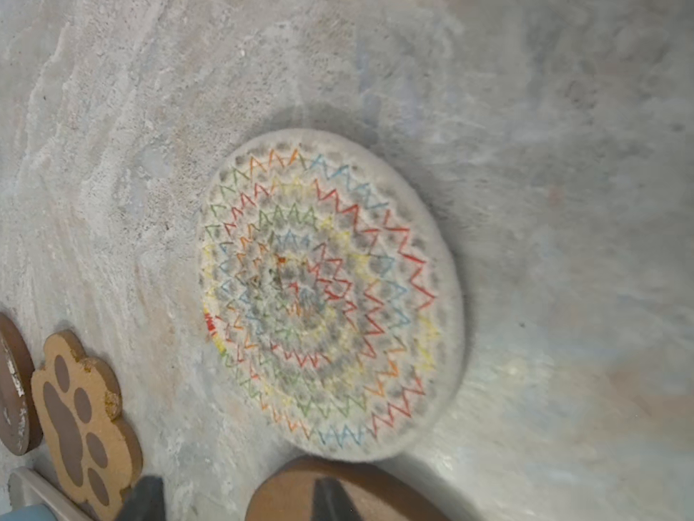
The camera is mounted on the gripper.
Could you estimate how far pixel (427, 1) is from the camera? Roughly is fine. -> approx. 13 centimetres
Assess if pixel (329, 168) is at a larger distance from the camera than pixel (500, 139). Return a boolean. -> true
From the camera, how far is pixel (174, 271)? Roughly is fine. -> approx. 21 centimetres
